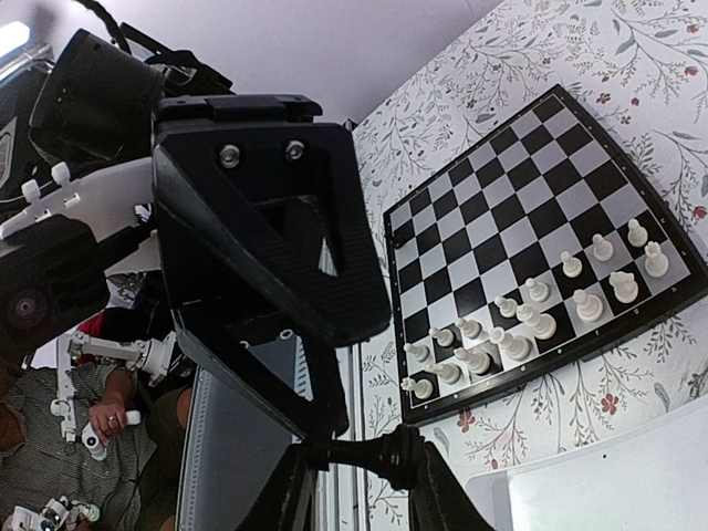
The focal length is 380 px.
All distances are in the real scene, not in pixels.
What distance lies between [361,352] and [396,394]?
3.27 inches

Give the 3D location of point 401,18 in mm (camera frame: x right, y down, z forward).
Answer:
(88, -476, 627)

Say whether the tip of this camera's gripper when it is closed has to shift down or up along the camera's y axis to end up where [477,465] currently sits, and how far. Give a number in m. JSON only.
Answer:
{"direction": "down", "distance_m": 0.110}

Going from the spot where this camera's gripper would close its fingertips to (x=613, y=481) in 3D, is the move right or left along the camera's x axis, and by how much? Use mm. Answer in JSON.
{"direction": "right", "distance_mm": 168}

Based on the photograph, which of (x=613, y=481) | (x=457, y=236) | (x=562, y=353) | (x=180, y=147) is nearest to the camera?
(x=180, y=147)

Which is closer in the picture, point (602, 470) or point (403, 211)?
point (602, 470)

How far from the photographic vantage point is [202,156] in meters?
0.095

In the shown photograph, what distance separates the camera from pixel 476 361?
0.285 metres

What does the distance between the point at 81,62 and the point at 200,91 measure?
95mm

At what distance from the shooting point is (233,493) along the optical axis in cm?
50.9

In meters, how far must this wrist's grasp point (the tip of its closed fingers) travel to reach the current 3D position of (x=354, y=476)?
0.300

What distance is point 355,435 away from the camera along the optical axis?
380 mm

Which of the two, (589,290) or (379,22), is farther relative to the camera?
(379,22)

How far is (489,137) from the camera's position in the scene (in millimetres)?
397

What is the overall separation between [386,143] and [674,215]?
47.7 centimetres

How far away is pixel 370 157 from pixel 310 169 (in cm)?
54.4

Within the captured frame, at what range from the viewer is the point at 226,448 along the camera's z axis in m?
0.589

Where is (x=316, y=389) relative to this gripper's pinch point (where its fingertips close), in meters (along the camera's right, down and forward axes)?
(-0.015, -0.009, 0.031)

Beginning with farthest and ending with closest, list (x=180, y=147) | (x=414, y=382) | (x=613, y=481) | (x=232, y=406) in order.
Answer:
(x=232, y=406) → (x=414, y=382) → (x=613, y=481) → (x=180, y=147)

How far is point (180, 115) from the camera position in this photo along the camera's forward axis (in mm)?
111

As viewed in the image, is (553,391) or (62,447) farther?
(62,447)

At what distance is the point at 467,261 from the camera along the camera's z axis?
13.74 inches

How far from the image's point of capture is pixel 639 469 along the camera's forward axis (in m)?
0.170

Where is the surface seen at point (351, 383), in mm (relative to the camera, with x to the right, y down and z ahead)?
(-6, 140, 424)

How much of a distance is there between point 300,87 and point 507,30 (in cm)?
44.4

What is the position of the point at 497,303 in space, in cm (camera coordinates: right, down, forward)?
(11.1, 3.2, 28.1)

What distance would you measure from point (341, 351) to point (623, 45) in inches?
19.95
